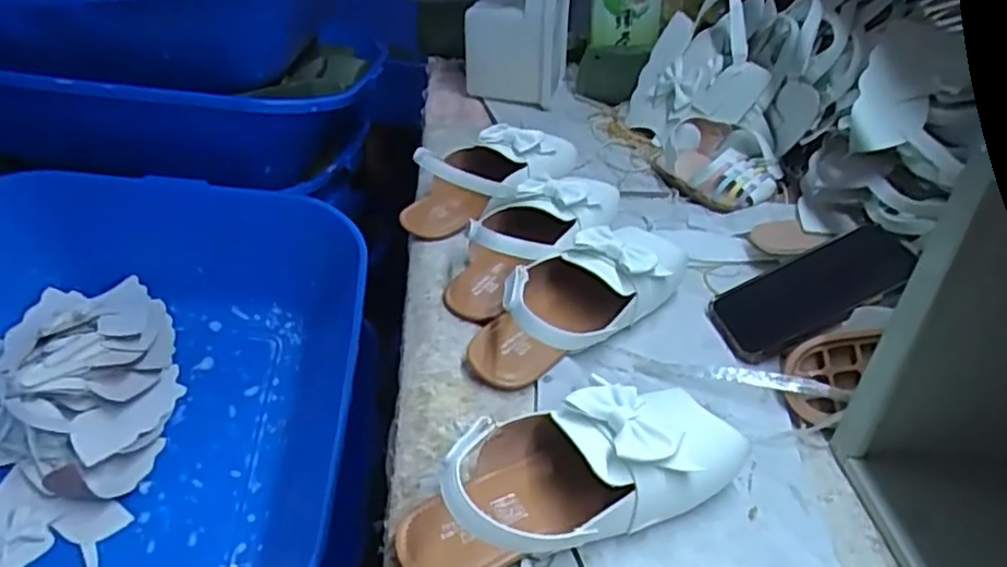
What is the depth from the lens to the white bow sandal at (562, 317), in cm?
54.9
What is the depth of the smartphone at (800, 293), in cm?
56.2
